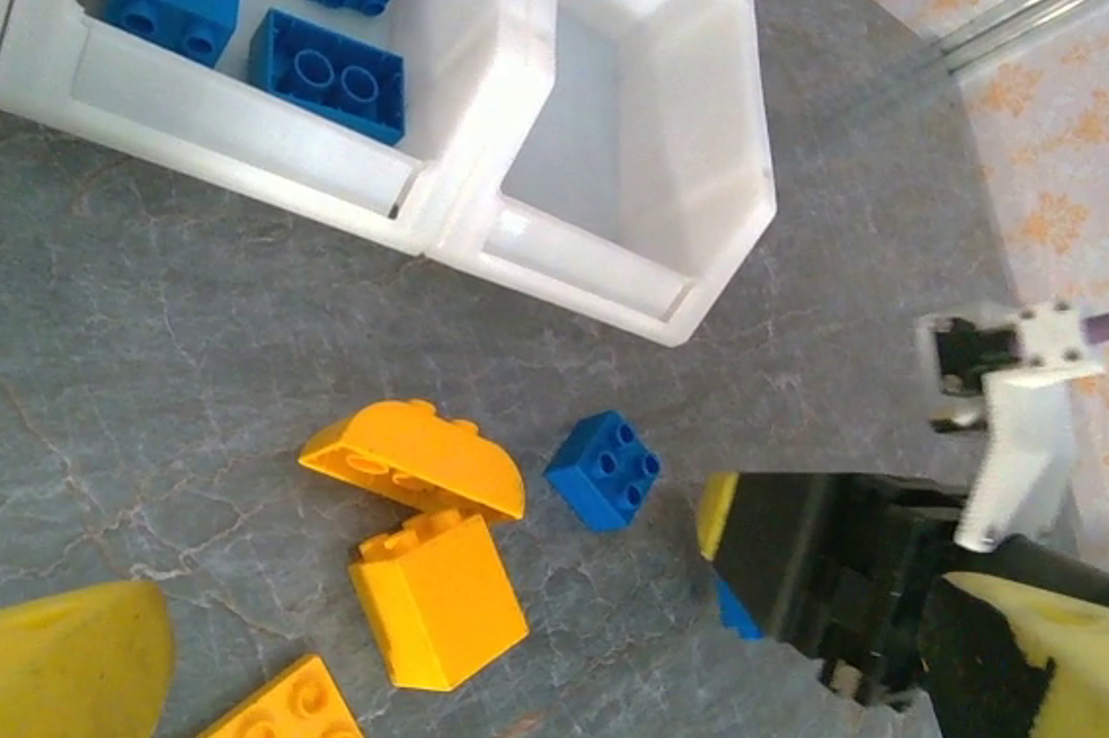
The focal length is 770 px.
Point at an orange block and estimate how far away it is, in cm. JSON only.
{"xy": [434, 590], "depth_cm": 21.2}
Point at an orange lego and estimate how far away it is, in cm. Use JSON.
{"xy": [395, 450], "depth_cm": 21.7}
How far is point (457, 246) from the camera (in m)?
0.248
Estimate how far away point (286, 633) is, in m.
0.215
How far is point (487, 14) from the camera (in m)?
0.234
